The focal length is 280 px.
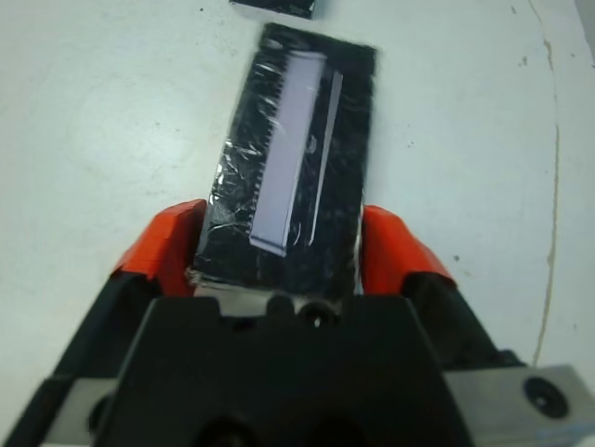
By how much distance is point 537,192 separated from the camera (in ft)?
0.47

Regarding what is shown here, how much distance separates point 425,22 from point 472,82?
5.0 centimetres

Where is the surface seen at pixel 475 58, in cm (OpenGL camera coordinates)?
(12.0, 10.8, -17.0)

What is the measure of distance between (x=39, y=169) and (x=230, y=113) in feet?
0.28

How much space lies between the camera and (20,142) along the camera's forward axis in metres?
0.12

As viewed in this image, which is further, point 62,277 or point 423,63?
point 423,63

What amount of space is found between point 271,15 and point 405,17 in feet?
0.28

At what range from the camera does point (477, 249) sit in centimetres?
13.0

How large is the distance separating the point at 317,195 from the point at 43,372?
0.12 m

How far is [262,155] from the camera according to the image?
106 millimetres

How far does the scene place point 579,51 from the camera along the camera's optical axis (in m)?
0.19

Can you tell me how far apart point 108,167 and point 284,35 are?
95mm

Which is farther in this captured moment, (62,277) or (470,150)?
(470,150)

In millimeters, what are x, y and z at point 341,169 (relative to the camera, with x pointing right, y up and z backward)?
(24, 25, -107)

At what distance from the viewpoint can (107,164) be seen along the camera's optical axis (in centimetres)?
12.1

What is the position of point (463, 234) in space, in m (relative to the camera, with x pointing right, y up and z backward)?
(0.086, 0.000, -0.132)

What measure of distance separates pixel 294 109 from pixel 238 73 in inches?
2.07

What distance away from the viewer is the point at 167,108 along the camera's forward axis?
5.21 inches

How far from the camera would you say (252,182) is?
0.10 meters

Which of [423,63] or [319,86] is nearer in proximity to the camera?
[319,86]

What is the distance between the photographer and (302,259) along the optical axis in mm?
97
